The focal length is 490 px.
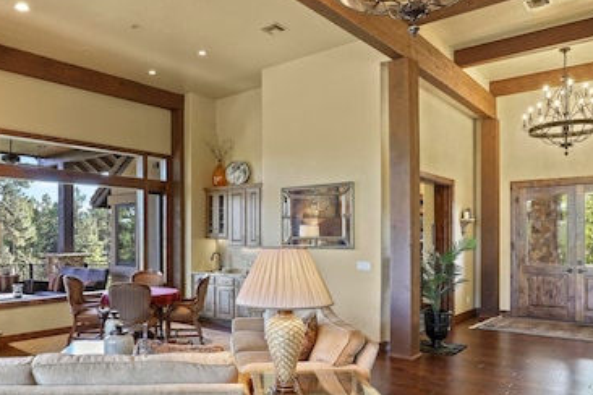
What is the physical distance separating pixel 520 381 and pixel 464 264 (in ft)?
12.9

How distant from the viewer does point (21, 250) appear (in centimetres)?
688

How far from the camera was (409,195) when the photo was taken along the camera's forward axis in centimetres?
583

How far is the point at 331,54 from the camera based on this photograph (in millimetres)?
6610

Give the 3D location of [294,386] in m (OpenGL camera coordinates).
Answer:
(-0.02, -1.04, -2.63)

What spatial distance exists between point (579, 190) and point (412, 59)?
430cm

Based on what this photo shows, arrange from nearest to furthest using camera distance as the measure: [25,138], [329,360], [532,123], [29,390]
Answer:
[29,390] < [329,360] < [25,138] < [532,123]

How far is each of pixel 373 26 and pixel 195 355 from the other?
401 centimetres

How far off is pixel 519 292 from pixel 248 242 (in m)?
4.80

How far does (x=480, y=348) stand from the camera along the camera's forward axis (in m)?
6.32

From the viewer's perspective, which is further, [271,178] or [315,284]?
[271,178]

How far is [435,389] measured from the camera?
4586 millimetres

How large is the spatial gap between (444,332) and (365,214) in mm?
1754

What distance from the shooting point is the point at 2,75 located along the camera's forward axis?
6.16 meters

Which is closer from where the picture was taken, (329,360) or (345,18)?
(329,360)

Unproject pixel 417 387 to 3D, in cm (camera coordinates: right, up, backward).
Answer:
(112, -180, -463)

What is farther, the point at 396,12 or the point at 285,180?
the point at 285,180

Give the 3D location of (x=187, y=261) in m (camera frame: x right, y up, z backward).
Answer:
(-1.90, -1.11, -8.13)

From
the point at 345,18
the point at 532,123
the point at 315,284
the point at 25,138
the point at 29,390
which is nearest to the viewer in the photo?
the point at 29,390

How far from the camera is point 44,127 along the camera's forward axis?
259 inches

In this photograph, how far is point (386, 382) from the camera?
4754 millimetres

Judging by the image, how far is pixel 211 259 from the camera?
835cm

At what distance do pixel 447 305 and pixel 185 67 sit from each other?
5.48 metres
